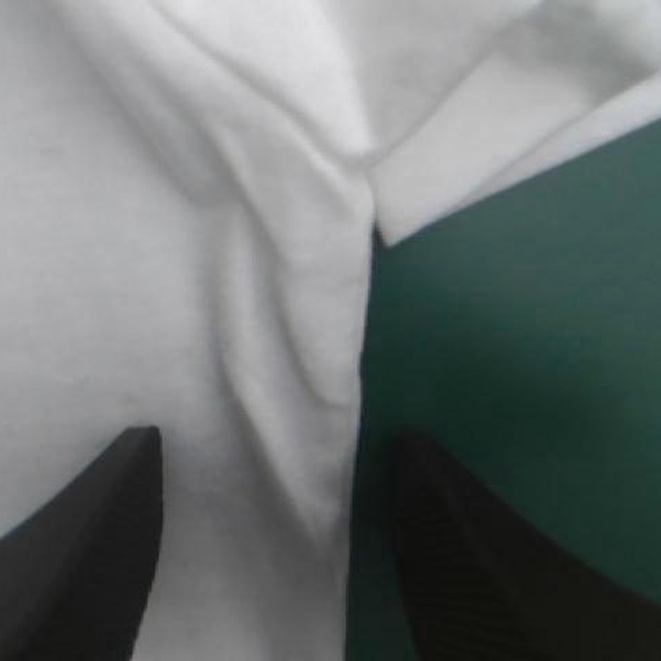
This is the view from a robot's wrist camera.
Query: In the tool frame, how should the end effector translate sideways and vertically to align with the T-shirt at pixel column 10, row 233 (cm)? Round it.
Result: 5 cm left / 4 cm up
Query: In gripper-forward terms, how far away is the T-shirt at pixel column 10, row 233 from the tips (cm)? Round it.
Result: 1 cm
